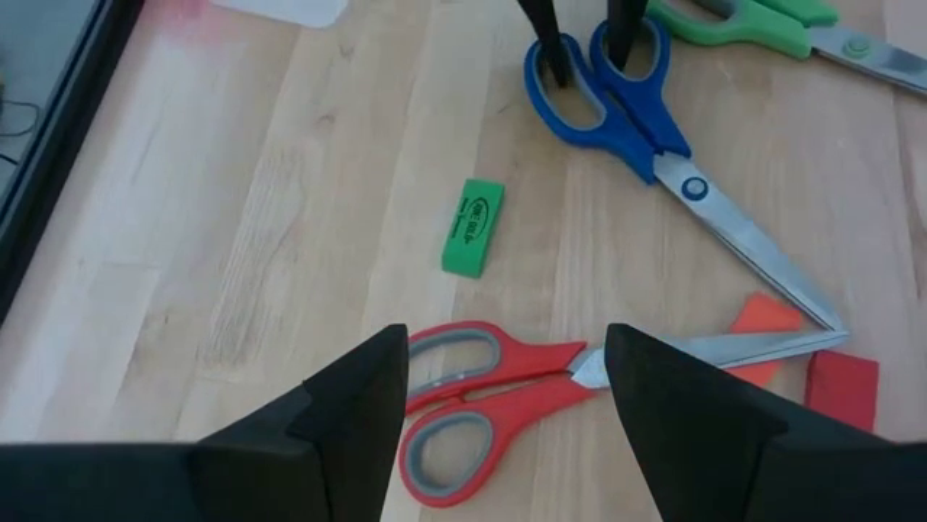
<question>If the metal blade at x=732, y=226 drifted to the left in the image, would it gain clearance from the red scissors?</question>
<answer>no</answer>
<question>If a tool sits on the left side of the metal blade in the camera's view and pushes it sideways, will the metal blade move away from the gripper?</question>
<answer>yes</answer>
